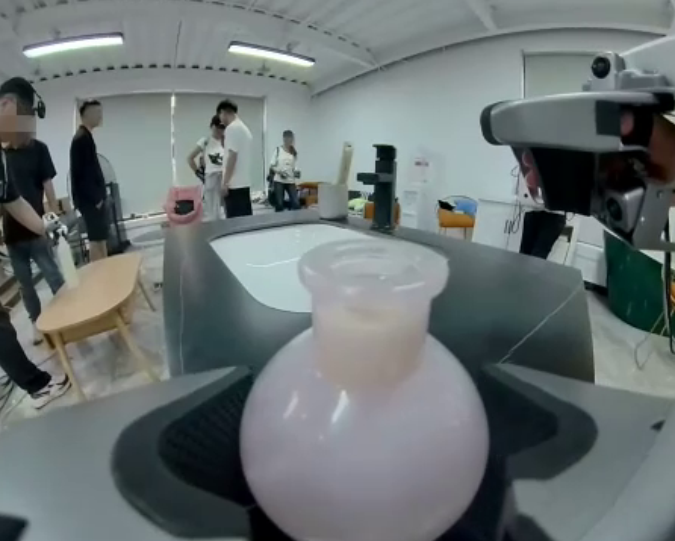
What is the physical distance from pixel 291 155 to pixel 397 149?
161.7cm

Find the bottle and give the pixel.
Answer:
[363,420]

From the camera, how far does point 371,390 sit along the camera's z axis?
77 millimetres

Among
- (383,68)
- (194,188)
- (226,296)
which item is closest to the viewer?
(226,296)

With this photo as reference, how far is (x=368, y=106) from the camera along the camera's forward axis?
3163 mm

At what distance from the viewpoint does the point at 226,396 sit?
0.088 metres

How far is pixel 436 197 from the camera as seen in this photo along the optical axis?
2773mm

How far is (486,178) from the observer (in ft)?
7.230

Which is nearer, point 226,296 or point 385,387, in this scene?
point 385,387

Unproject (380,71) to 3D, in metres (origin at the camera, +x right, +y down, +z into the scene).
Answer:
(0.581, -3.064, 2.783)

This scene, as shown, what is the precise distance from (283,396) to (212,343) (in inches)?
4.01

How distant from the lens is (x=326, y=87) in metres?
3.533

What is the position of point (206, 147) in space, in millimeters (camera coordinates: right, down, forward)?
(-1534, -1374, 2288)

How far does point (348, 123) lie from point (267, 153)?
1.658 m

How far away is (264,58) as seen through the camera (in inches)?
107.64

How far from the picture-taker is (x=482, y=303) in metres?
0.192

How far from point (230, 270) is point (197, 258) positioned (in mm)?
91

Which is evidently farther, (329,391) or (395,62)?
(395,62)
